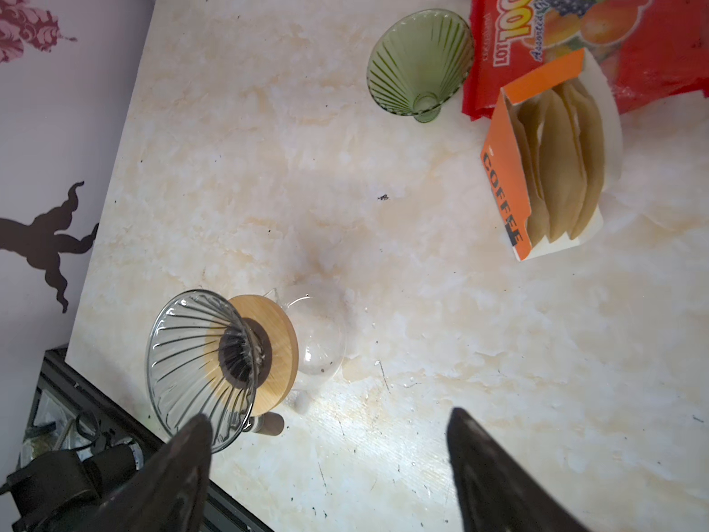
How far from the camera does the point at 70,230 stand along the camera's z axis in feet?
1.812

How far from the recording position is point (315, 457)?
37.2 cm

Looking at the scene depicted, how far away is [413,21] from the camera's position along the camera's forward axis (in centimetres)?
28.7

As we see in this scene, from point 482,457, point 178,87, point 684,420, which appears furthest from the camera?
point 178,87

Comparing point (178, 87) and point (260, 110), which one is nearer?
point (260, 110)

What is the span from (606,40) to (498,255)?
0.182 meters

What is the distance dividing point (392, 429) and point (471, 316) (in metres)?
0.144

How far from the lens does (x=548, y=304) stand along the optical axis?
12.08 inches

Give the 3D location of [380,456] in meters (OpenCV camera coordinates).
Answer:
(0.026, 0.198, 0.348)

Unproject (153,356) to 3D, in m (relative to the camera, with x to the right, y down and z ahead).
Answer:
(-0.165, 0.069, 0.237)

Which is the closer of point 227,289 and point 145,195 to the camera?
point 227,289

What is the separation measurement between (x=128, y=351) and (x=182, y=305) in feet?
1.226

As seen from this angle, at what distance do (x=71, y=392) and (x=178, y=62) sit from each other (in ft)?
1.963

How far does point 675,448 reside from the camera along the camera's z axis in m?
0.275

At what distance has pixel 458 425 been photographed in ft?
0.304

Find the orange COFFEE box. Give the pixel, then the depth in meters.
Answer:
(505,185), 0.281 meters

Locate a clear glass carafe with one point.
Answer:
(322, 343)

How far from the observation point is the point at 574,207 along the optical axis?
264mm

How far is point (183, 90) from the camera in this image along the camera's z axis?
48.7 cm
